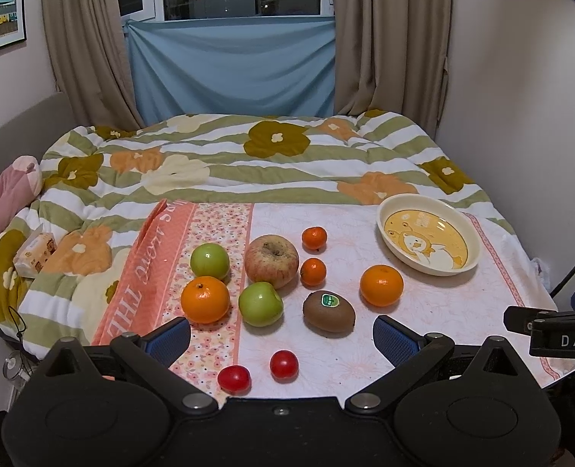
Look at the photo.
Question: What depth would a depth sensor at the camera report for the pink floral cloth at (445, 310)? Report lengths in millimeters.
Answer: 353 millimetres.

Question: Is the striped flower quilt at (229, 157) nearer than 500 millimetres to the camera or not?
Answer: Nope.

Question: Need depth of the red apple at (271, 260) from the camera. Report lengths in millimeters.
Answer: 344 millimetres.

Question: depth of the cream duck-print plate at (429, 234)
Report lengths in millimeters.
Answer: 468 millimetres.

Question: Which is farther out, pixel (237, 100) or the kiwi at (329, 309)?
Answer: Pixel (237, 100).

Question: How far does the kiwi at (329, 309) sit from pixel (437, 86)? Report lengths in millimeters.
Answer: 1518 millimetres.

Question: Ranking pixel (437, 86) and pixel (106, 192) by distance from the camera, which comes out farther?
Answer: Pixel (437, 86).

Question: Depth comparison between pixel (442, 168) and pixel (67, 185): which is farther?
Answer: Pixel (442, 168).

